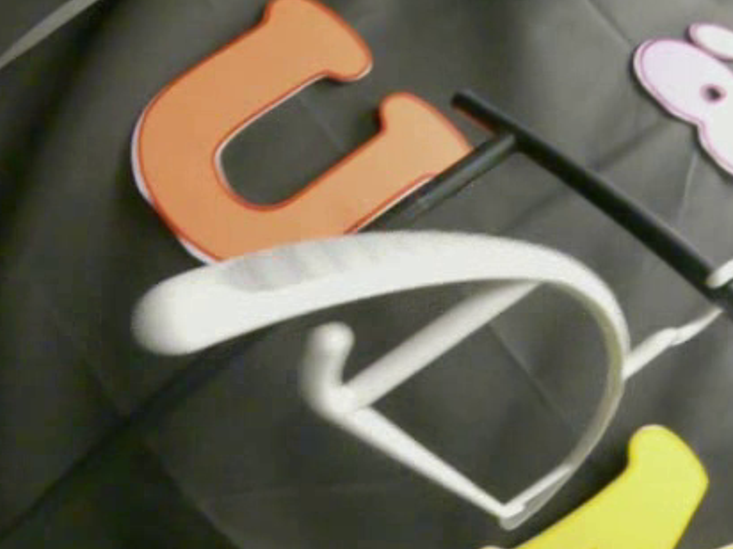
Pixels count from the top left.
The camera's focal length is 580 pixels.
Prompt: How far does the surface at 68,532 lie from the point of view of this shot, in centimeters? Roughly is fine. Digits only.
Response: 47

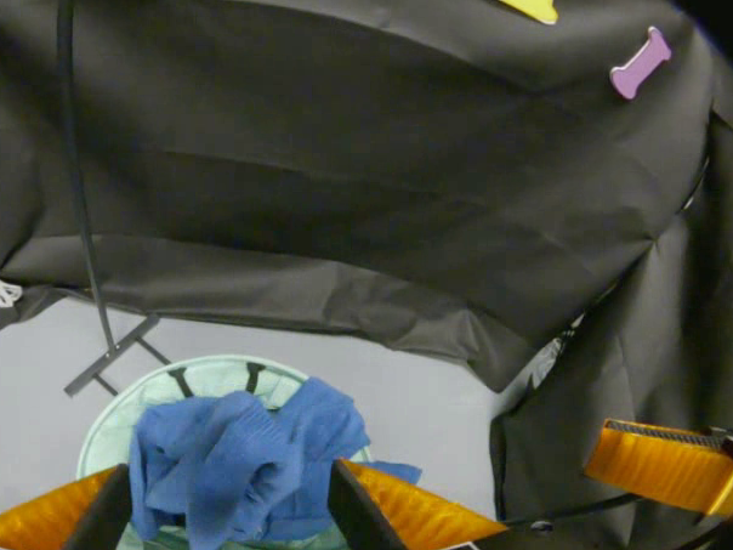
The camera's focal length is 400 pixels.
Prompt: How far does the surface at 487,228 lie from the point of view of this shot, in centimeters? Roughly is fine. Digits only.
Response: 79

